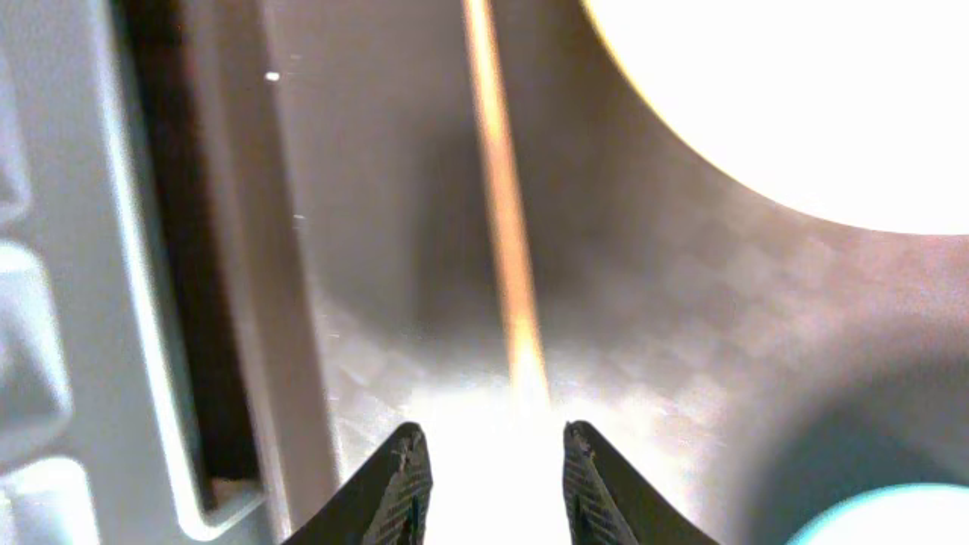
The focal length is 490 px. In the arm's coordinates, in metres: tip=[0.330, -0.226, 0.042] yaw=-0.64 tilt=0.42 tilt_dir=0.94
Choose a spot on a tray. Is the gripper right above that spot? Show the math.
Tray: at (53, 386)
Going straight down, the gripper lands at: (485, 383)
Gap right in the picture ≈ -0.080 m
Gap up in the picture ≈ 0.012 m
Picture right, in the arm's axes = (cos(yaw), sin(yaw)) = (cos(-0.64), sin(-0.64)) = (0.802, -0.597)
Picture up, in the arm's axes = (-sin(yaw), cos(yaw)) = (0.597, 0.802)
Move = gap right * picture right + gap up * picture up = -0.080 * (0.802, -0.597) + 0.012 * (0.597, 0.802) = (-0.057, 0.057) m
Goal = tip + move = (0.330, -0.226) + (-0.057, 0.057) = (0.273, -0.169) m
Length of the move = sqrt((-0.057)^2 + 0.057^2) = 0.081 m
Lined up (within 0.02 m)? 0.081 >= 0.02, so no
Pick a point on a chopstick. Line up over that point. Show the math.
Chopstick: at (503, 197)
Going straight down, the gripper lands at: (485, 383)
Gap right in the picture ≈ 0.004 m
Gap up in the picture ≈ 0.054 m
Picture right, in the arm's axes = (cos(yaw), sin(yaw)) = (cos(-0.64), sin(-0.64)) = (0.802, -0.597)
Picture up, in the arm's axes = (-sin(yaw), cos(yaw)) = (0.597, 0.802)
Move = gap right * picture right + gap up * picture up = 0.004 * (0.802, -0.597) + 0.054 * (0.597, 0.802) = (0.035, 0.041) m
Goal = tip + move = (0.330, -0.226) + (0.035, 0.041) = (0.365, -0.185) m
Length of the move = sqrt(0.035^2 + 0.041^2) = 0.054 m
Lined up already (within 0.02 m)? 0.054 >= 0.02, so no
